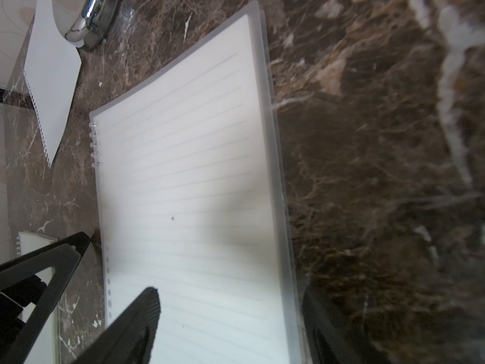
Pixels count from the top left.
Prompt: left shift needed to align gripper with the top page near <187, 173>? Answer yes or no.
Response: yes

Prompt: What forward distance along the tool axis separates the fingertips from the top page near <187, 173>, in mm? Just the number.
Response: 68

